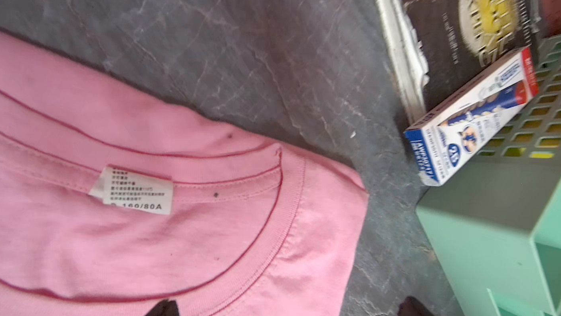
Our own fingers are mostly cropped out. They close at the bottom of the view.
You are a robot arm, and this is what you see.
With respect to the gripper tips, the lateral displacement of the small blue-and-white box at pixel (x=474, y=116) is 16 cm to the right.
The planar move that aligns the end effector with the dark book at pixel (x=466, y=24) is 17 cm to the right and 8 cm up.
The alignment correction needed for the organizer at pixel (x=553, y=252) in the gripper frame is 24 cm to the right and 9 cm down.
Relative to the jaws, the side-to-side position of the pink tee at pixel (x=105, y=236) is 9 cm to the left.
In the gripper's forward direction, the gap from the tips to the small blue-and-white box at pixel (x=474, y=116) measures 16 cm.
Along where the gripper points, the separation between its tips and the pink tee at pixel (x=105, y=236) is 4 cm.
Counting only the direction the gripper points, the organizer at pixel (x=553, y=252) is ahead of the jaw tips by 11 cm.
